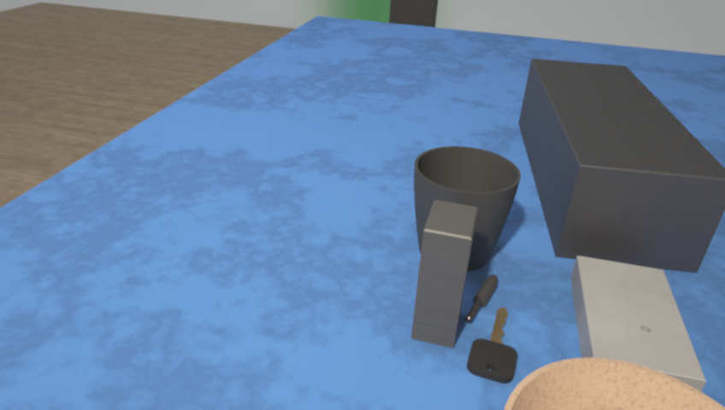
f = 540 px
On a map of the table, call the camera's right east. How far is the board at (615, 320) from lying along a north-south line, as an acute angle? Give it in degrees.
13
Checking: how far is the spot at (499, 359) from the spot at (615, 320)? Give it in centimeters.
6.4
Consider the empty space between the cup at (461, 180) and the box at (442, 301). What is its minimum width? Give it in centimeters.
2.7
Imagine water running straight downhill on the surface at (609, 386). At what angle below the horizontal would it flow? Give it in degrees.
65
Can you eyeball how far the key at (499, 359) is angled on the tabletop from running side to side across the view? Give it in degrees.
69
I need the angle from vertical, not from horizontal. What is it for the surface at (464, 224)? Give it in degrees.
90
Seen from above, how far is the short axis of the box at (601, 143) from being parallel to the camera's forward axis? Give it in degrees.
82
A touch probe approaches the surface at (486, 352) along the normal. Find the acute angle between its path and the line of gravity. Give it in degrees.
0
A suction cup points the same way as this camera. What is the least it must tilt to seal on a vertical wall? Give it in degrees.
31
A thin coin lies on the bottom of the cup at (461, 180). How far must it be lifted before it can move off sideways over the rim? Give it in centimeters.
5.8
